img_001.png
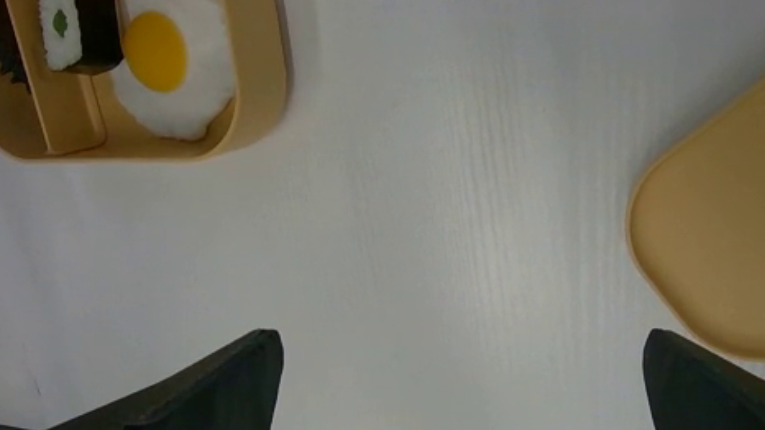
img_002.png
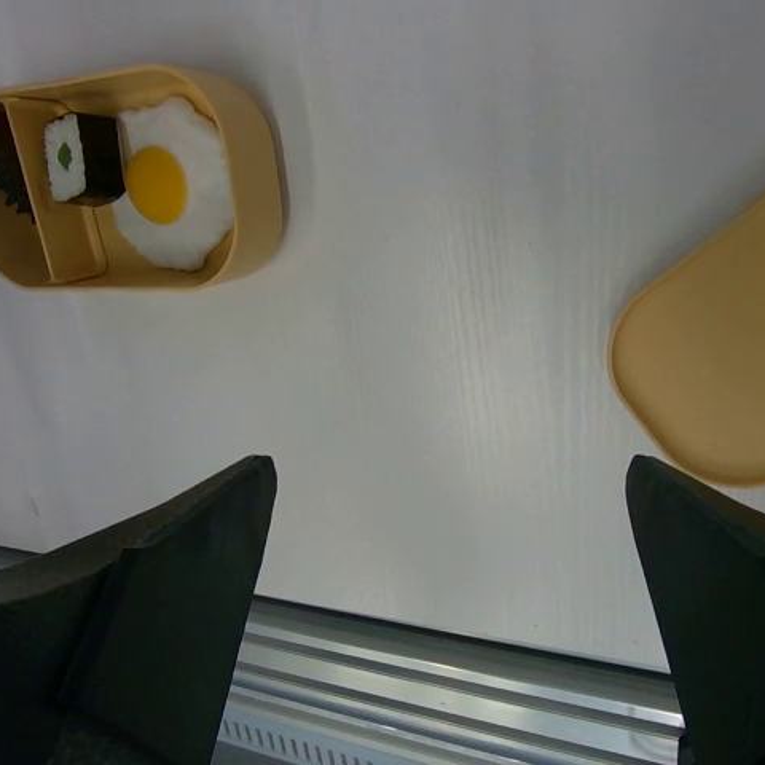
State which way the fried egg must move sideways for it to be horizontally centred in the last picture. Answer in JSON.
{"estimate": "right"}
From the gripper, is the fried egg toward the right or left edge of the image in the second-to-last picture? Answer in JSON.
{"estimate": "left"}
